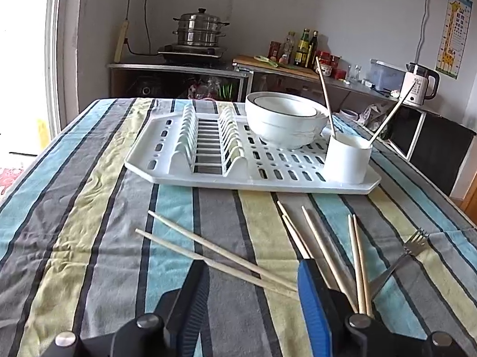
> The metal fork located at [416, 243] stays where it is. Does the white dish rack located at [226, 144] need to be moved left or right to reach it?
right
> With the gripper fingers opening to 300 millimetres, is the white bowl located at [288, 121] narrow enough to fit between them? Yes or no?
yes
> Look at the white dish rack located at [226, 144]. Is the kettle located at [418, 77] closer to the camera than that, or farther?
farther
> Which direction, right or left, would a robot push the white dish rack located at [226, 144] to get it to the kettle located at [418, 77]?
right
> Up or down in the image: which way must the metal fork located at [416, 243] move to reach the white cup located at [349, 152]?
up
